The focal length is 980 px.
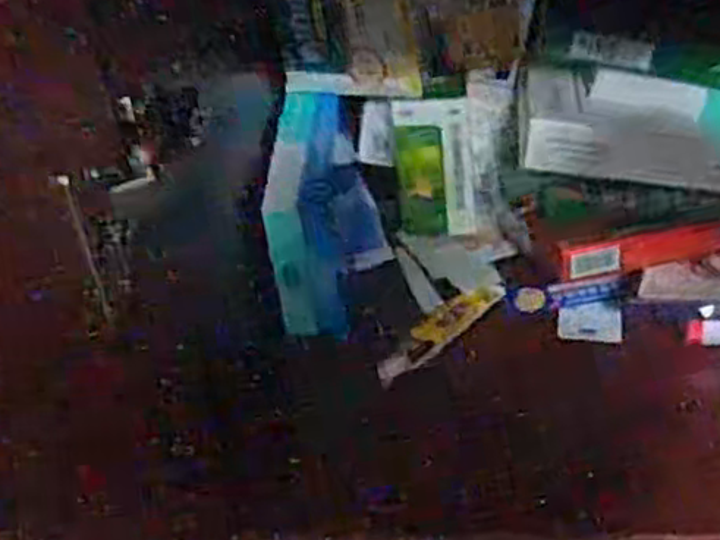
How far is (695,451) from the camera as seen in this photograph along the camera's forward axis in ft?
1.990

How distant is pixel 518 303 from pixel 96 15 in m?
0.320

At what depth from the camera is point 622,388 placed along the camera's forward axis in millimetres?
621

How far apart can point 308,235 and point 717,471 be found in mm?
296

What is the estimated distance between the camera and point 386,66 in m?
0.636

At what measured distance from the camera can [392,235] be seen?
69.2cm

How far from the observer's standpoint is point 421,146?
2.144 feet

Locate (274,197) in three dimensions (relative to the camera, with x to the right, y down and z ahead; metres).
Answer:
(-0.051, -0.044, 0.610)

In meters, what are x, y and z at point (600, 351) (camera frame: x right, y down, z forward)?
(0.155, 0.053, 0.624)

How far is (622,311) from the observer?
615mm

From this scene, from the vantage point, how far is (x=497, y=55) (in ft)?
2.114

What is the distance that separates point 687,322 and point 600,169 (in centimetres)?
11.0

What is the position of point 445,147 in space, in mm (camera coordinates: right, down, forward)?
(58, -83, 667)

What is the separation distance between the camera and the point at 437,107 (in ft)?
2.129

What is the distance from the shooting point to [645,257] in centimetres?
60.3
